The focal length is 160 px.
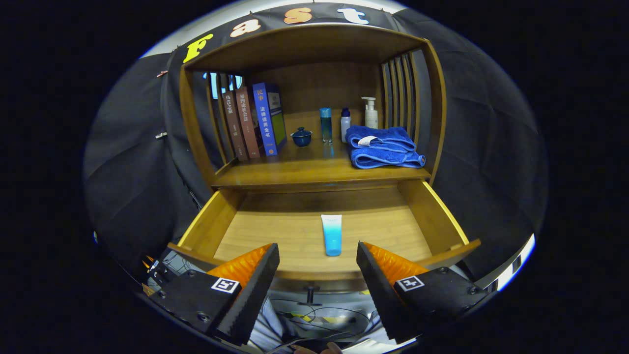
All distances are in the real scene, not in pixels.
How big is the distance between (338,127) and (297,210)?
399 millimetres

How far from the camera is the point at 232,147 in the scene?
481mm

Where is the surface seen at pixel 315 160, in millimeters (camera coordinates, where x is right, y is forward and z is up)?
(-6, 440, 73)

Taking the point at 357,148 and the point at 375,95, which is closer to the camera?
the point at 357,148

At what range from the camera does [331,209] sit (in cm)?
43.3

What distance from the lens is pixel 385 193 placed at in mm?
459

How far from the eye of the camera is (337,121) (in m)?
0.586

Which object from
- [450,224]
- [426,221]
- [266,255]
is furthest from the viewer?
[426,221]

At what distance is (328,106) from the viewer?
1.825ft

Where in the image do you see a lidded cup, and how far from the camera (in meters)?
(301, 137), 0.523 meters

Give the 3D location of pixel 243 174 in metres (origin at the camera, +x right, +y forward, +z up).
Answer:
(-0.211, 0.418, 0.030)

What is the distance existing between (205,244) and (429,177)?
1.853 feet

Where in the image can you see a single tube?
(332,235)

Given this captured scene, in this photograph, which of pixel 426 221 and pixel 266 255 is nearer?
pixel 266 255

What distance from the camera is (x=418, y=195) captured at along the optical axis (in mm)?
345

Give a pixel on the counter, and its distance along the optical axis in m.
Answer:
(304,172), 0.390 m

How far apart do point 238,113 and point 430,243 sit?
66.6 cm

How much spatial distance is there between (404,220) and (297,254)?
0.905 ft

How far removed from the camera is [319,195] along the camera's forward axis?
489 mm

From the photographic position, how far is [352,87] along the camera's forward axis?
1.636 feet
